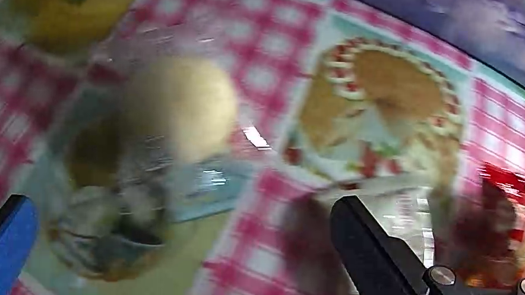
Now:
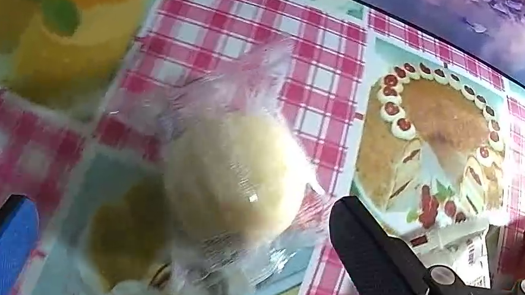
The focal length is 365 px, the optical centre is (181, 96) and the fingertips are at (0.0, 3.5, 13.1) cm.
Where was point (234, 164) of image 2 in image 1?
[174, 99]
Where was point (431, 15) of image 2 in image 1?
out of view
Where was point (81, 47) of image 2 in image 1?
[86, 14]
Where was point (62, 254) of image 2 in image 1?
[46, 162]
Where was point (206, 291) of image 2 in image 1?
[151, 201]
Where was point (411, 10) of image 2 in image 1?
out of view
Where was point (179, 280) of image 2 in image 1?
[131, 189]
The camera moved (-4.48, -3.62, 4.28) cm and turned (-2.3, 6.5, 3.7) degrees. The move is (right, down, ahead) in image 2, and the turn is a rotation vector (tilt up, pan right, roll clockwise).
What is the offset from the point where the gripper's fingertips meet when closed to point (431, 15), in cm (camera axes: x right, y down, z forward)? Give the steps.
Same point in image 1: out of view, so can't triangulate
Depth ~ 19.3 cm
Right of the camera ~ 16.3 cm
Down from the camera ~ -5.3 cm
Offset = (right, down, depth) - fingertips = (16.3, -5.3, 19.3) - (0.0, 3.5, 13.1) = (16.3, -8.8, 6.2) cm
Is that point where the fingertips would close? no
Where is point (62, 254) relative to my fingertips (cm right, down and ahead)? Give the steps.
Same point in image 1: (46, 162)
Lens distortion: too large to triangulate
Depth ~ 15.2 cm
Right of the camera ~ -5.6 cm
Down from the camera ~ 7.4 cm
Offset = (right, down, depth) - fingertips = (-5.6, 7.4, 15.2) - (0.0, 3.5, 13.1) = (-5.6, 3.9, 2.1) cm
Is that point where the fingertips would close? no
